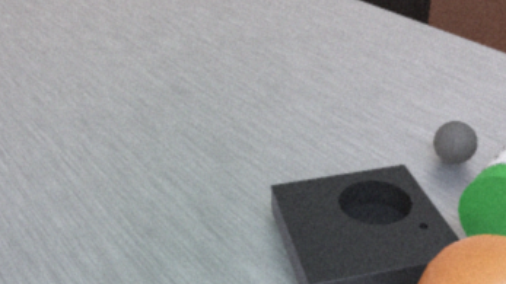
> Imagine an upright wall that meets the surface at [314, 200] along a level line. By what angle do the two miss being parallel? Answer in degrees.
90
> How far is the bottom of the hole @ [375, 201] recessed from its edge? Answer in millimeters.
17
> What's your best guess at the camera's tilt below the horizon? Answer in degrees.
31
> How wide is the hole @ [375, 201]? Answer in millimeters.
42
